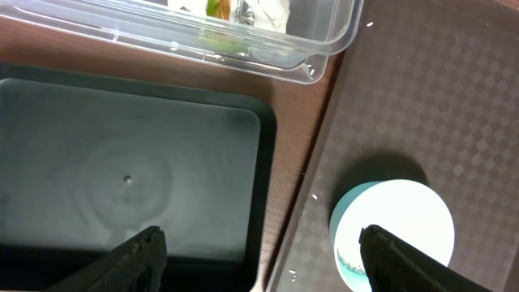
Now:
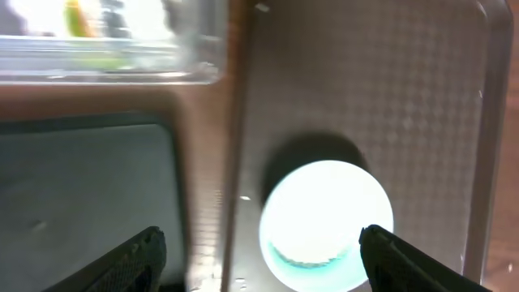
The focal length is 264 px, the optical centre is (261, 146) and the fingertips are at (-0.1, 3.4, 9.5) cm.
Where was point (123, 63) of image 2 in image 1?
[239, 49]
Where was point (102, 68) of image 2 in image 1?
[218, 49]
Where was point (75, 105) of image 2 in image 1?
[185, 77]
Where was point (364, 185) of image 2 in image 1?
[433, 206]
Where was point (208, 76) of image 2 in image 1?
[306, 77]
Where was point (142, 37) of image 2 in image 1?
[262, 29]
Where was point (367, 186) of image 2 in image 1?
[436, 207]
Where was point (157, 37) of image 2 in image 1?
[275, 32]
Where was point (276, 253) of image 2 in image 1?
[338, 255]
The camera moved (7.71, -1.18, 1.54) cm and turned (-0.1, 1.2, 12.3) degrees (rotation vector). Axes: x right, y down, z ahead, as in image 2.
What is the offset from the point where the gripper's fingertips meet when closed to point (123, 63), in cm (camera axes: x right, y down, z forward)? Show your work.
Match in image 1: (239, 49)
Lens distortion: small
With the camera's turn undone = (239, 49) rotated by (0.1, -1.2, -12.3) degrees = (213, 56)
Shift in x = 213 − 123 = 90 px
Pixels from centre = 213 − 261 = -48 px
Depth = (focal length × move right − pixels from centre × move ahead) / shift = (264 × 7.71 − (-48) × 1.54) / 90 = (2035.44 − (-73.92)) / 90 = 2109.36 / 90 = 23.4 cm
Right of the camera = (x − centre x) × depth / focal length = (123 − 261) × 23.4 / 264 = -12.2 cm
Down from the camera = (y − centre y) × depth / focal length = (63 − 146) × 23.4 / 264 = -7.4 cm
From the fingertips = (right, down, depth) − fingertips = (-12.2, -7.4, 23.4) − (-0.1, 3.4, 9.5) = (-12.1, -10.8, 13.9) cm
Between the fingers? no
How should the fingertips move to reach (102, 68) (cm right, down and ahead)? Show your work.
Match in image 1: (218, 49)
Lens distortion: small
With the camera's turn undone = (218, 49) rotated by (0.1, -1.2, -12.3) degrees = (192, 60)
Shift in x = 192 − 102 = 90 px
Pixels from centre = 192 − 261 = -69 px
Depth = (focal length × move right − pixels from centre × move ahead) / shift = (264 × 7.71 − (-69) × 1.54) / 90 = (2035.44 − (-106.26)) / 90 = 2141.7 / 90 = 23.8 cm
Right of the camera = (x − centre x) × depth / focal length = (102 − 261) × 23.8 / 264 = -14.3 cm
Down from the camera = (y − centre y) × depth / focal length = (68 − 146) × 23.8 / 264 = -7.0 cm
From the fingertips = (right, down, depth) − fingertips = (-14.3, -7.0, 23.8) − (-0.1, 3.4, 9.5) = (-14.2, -10.4, 14.3) cm
Between the fingers? no
